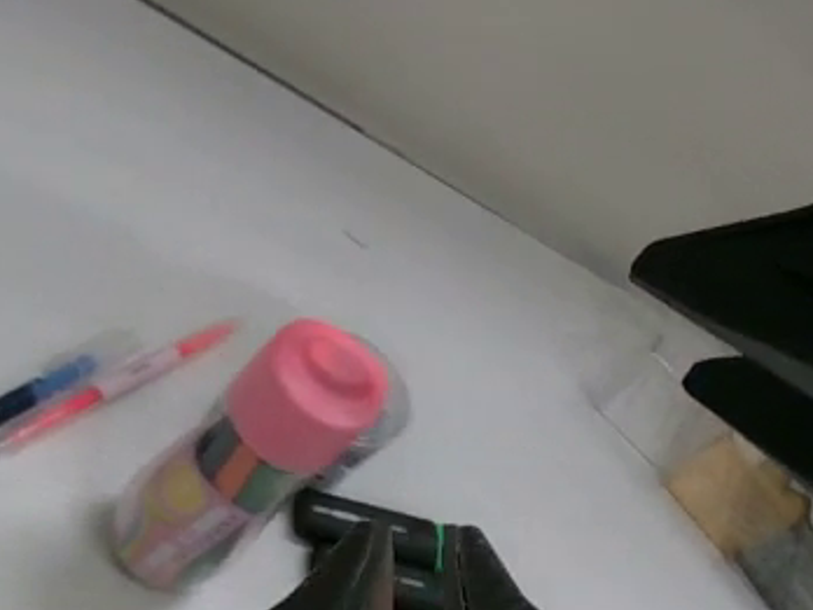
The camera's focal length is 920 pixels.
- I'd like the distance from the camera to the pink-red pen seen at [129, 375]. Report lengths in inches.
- 15.1 inches
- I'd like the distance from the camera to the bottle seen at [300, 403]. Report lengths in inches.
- 10.7 inches
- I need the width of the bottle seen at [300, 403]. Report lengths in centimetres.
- 3.7 centimetres
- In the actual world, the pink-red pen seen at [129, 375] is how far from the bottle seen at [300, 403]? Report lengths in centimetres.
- 14.5 centimetres
